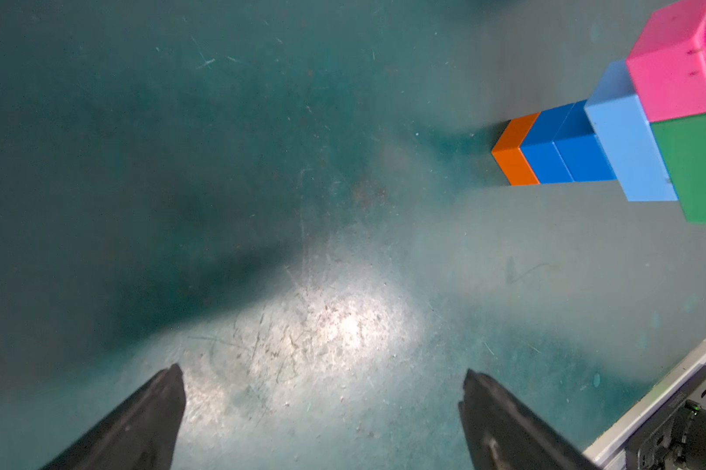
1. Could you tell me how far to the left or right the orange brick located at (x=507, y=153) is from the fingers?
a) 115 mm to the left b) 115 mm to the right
b
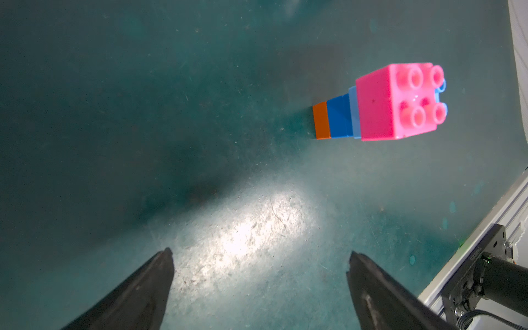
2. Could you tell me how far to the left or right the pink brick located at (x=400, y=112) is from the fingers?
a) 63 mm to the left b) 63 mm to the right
b
